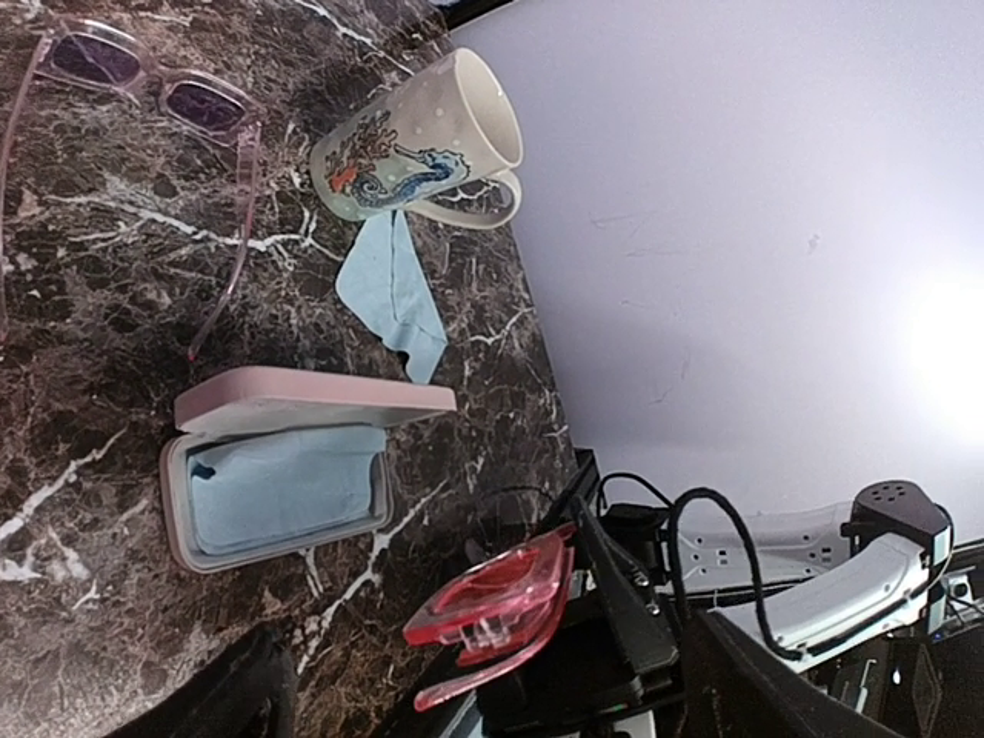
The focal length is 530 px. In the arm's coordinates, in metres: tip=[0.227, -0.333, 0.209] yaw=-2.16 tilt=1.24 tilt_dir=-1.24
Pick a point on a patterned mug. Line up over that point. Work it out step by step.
Patterned mug: pixel (417, 146)
Spot straight below the gripper: (104, 589)
Gap right in the picture ≈ 0.086 m
Gap up in the picture ≈ 0.276 m
Picture right, in the arm's axes = (cos(yaw), sin(yaw)) = (cos(-2.16), sin(-2.16)) = (-0.556, -0.831)
Picture up, in the arm's axes = (-sin(yaw), cos(yaw)) = (0.831, -0.556)
Move = gap right * picture right + gap up * picture up = 0.086 * (-0.556, -0.831) + 0.276 * (0.831, -0.556) = (0.182, -0.225) m
Goal = tip + move = (0.227, -0.333) + (0.182, -0.225) = (0.409, -0.558) m
Distance to move = sqrt(0.182^2 + (-0.225)^2) = 0.289 m
Lined up already (within 0.02 m)? 0.289 >= 0.02, so no
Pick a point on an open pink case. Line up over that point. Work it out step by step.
Open pink case: pixel (285, 478)
Spot straight below the gripper: (104, 589)
Gap right in the picture ≈ 0.096 m
Gap up in the picture ≈ 0.075 m
Picture right, in the arm's axes = (cos(yaw), sin(yaw)) = (cos(-2.16), sin(-2.16)) = (-0.556, -0.831)
Picture up, in the arm's axes = (-sin(yaw), cos(yaw)) = (0.831, -0.556)
Move = gap right * picture right + gap up * picture up = 0.096 * (-0.556, -0.831) + 0.075 * (0.831, -0.556) = (0.009, -0.121) m
Goal = tip + move = (0.227, -0.333) + (0.009, -0.121) = (0.236, -0.454) m
Distance to move = sqrt(0.009^2 + (-0.121)^2) = 0.121 m
Lined up already (within 0.02 m)? 0.121 >= 0.02, so no
